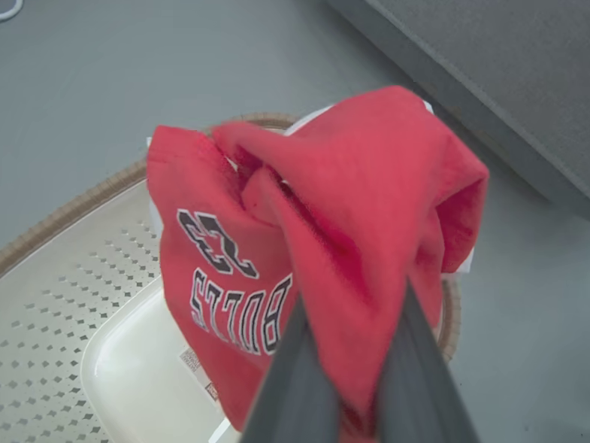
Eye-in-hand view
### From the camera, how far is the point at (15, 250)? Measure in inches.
10.1 in or so.

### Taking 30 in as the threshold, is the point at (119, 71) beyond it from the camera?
Nope

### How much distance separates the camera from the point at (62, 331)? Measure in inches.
Approximately 12.9 in.

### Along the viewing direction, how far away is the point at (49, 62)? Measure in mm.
The camera is 478 mm from the point at (49, 62).

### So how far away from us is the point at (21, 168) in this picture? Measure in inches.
17.1 in, roughly.

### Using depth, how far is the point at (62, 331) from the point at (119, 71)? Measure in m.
Roughly 0.310 m in a straight line.

